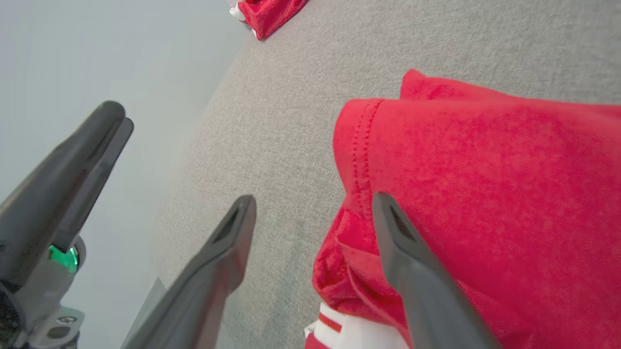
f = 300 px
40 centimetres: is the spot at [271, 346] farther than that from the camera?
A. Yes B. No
B
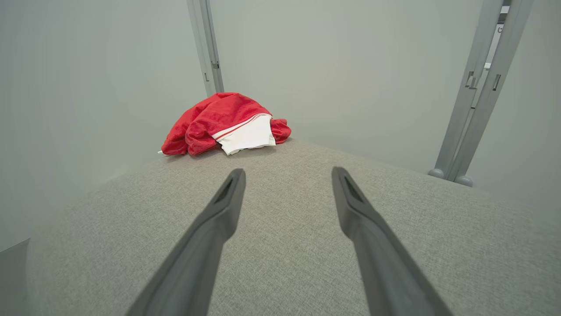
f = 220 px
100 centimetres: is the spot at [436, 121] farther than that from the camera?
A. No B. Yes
A
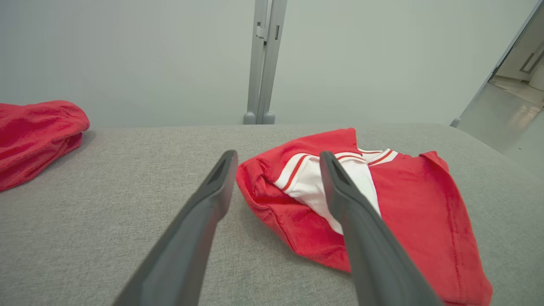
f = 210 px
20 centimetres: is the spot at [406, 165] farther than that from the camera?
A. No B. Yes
B
